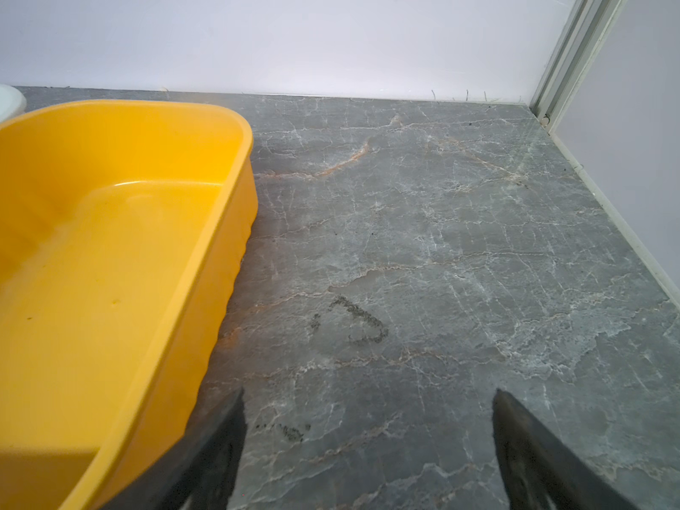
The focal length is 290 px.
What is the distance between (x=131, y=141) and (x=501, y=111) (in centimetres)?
39.3

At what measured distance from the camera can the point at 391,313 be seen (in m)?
0.187

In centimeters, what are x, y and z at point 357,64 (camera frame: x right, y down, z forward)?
(2.5, -23.6, 37.0)

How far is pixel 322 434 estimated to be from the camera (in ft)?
0.492

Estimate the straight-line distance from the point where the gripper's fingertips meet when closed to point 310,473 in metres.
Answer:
0.071

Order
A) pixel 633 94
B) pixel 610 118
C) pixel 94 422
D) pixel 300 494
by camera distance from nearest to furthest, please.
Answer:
pixel 300 494, pixel 94 422, pixel 633 94, pixel 610 118

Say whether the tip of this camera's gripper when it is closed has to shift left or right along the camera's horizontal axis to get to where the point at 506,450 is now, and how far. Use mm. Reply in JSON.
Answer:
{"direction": "right", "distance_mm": 41}

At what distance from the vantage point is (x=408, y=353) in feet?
0.562

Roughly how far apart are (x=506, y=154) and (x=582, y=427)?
24.1 cm

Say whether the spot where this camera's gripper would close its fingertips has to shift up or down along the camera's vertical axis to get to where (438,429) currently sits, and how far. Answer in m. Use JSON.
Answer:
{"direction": "down", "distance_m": 0.038}

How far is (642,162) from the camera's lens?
0.786ft

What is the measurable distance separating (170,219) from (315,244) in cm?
11.5

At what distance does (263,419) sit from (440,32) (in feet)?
1.376

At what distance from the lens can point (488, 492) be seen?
132mm

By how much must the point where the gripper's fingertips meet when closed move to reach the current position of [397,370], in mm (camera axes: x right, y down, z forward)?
(25, 15, 70)

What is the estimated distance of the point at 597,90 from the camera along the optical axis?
29.5 centimetres

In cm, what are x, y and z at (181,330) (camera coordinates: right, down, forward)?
(-6.5, 2.9, 12.8)

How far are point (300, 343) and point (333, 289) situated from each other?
1.56 inches

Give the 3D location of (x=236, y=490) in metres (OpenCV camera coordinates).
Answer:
(-0.046, 0.100, 0.140)

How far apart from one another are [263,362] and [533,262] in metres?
0.202

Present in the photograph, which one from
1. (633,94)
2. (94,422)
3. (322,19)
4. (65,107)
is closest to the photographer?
(94,422)

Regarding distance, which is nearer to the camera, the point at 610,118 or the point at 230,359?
the point at 230,359

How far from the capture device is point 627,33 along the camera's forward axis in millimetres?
261

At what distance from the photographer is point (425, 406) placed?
0.154 metres

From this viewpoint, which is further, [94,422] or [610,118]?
[610,118]

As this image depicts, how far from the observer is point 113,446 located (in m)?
0.095

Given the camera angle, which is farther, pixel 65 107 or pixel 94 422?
pixel 65 107
